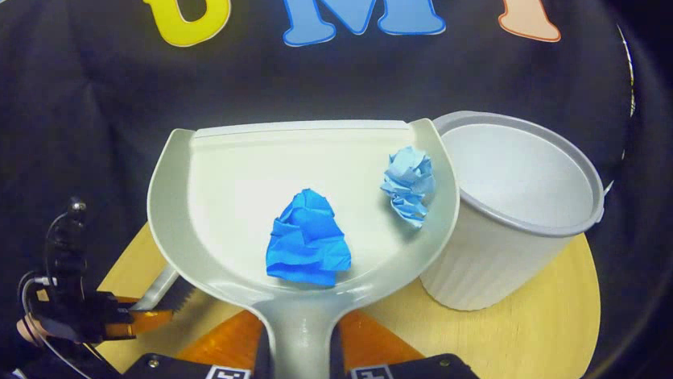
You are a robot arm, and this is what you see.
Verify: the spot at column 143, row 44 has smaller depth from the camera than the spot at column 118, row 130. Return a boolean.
True

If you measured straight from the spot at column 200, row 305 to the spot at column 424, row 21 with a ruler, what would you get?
Roughly 70.0 centimetres

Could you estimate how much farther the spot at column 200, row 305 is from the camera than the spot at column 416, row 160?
Roughly 17.5 centimetres

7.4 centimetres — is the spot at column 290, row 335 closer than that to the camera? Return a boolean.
False

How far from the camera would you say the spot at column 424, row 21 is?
Roughly 36.8 centimetres

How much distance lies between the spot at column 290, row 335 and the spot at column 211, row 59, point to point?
Roughly 63.6 centimetres

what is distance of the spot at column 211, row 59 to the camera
Roughly 48.5 centimetres

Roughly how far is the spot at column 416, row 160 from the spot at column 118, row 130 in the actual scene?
Roughly 85.1 centimetres

